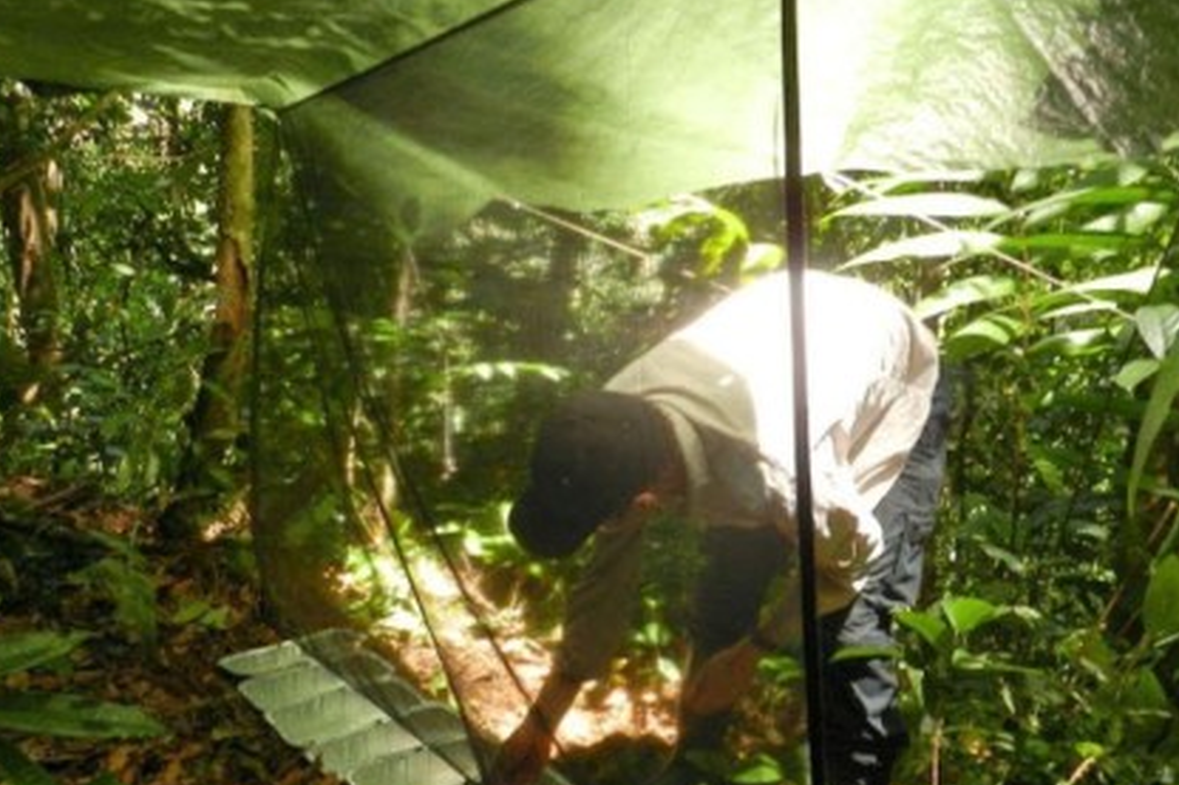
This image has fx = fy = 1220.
Quick one: depth of pixel (191, 480)? [m] Round it.
Its depth is about 4.7m.
Need the farther of pixel (636, 310) and the tree trunk at (225, 332) from the camera.
It's the tree trunk at (225, 332).
How far do you reckon pixel (636, 310) is from the tree trunk at (225, 332)? [m] Round it.
About 3.1m.
In this picture, how far from the camera is pixel (367, 738)? [m] Round it.
The depth is 3.7m.
I'd like the distance from the camera to pixel (202, 678). [m] Round it.
Somewhere near 4.0m.
